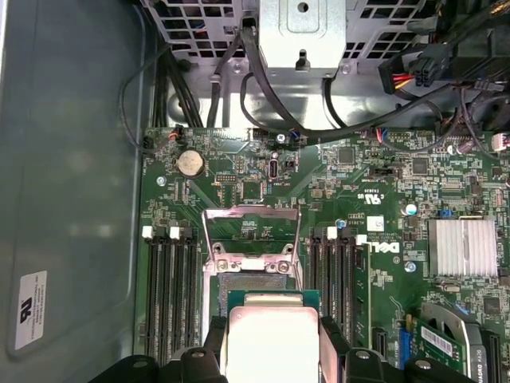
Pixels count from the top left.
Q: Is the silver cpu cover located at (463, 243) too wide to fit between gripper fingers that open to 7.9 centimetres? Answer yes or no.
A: no
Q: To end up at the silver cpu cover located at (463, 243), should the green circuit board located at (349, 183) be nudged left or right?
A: right
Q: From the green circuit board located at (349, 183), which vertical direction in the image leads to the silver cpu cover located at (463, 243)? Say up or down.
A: down
